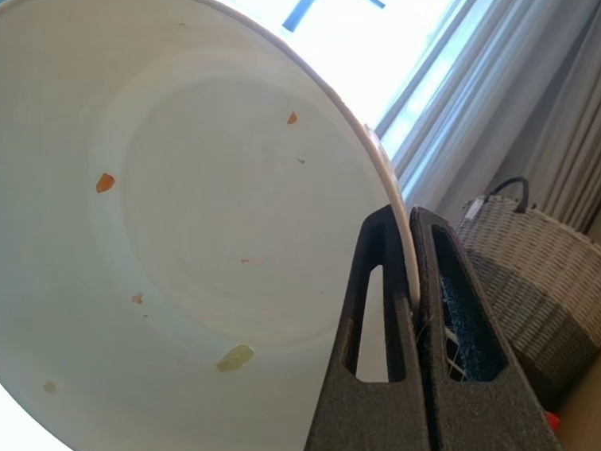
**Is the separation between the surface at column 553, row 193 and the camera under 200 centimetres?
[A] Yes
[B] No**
A

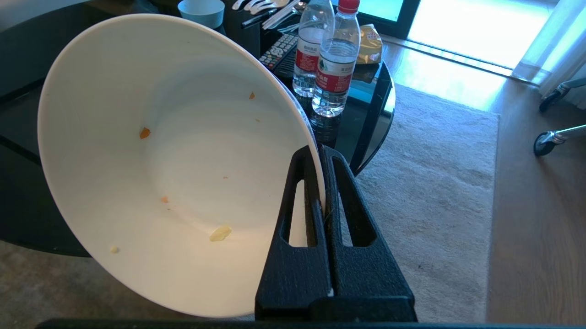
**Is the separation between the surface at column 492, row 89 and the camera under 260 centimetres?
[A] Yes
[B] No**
A

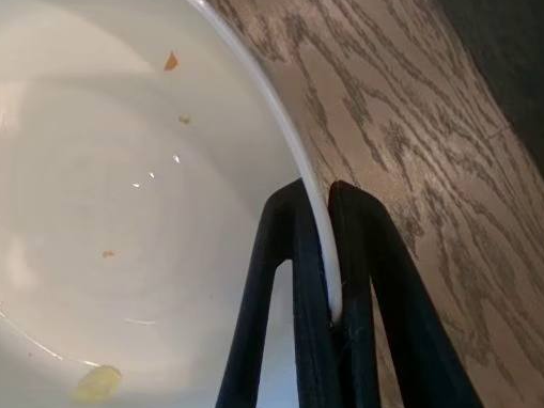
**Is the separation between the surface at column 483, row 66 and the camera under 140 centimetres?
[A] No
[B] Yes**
B

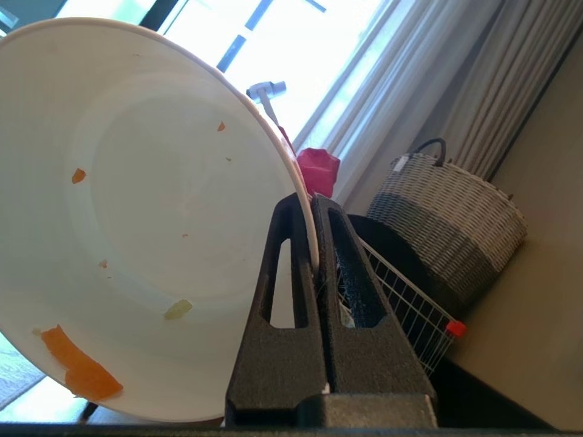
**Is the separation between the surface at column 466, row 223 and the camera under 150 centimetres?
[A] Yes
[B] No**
A

